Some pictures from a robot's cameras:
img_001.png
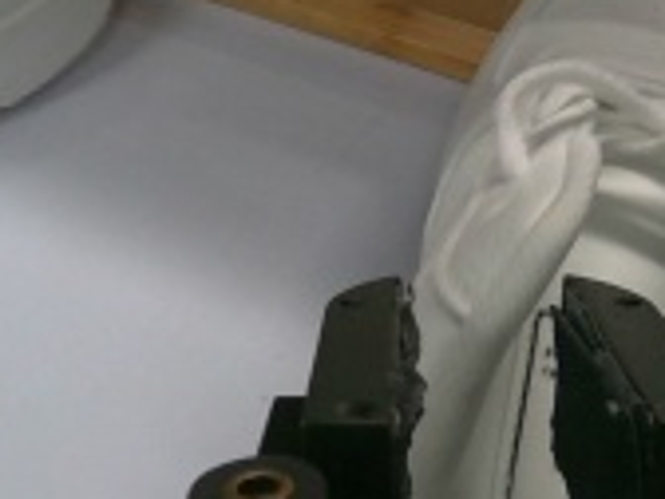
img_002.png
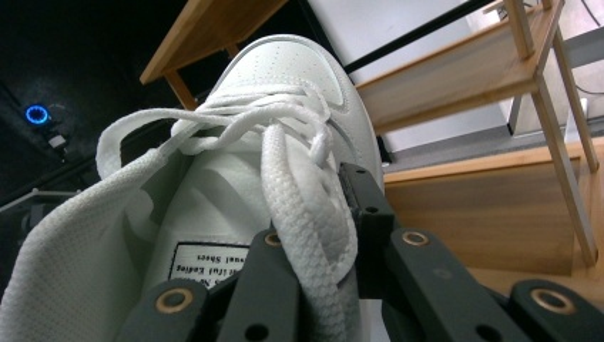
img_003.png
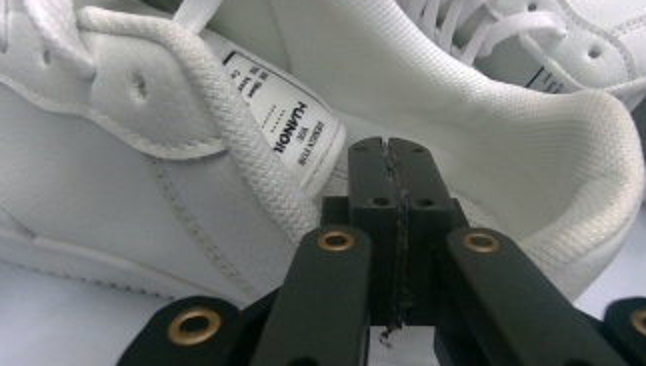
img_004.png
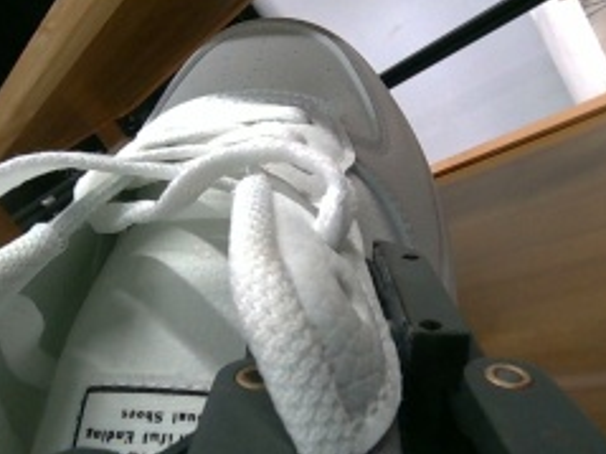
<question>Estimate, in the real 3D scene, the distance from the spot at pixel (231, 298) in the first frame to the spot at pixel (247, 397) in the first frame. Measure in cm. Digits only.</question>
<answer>3.3</answer>
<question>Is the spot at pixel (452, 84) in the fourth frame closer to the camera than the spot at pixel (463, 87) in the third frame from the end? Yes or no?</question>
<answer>no</answer>
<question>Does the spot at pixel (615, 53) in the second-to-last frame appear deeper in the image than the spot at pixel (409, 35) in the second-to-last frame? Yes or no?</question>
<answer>yes</answer>
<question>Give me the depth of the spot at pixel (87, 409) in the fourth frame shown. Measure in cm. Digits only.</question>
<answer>9.7</answer>
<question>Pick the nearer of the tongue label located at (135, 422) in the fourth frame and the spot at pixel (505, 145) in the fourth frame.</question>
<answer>tongue label located at (135, 422) in the fourth frame</answer>
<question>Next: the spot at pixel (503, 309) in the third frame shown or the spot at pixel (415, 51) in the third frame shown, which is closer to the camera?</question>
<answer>spot at pixel (503, 309) in the third frame shown</answer>
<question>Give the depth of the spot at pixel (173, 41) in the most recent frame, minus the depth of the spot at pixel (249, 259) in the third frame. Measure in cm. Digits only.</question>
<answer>25.0</answer>
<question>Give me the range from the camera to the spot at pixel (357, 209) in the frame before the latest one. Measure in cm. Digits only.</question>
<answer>8.5</answer>
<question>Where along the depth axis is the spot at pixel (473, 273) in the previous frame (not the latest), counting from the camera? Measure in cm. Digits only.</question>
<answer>6.8</answer>
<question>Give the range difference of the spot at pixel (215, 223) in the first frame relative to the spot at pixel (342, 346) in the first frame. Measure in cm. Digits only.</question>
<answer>17.6</answer>
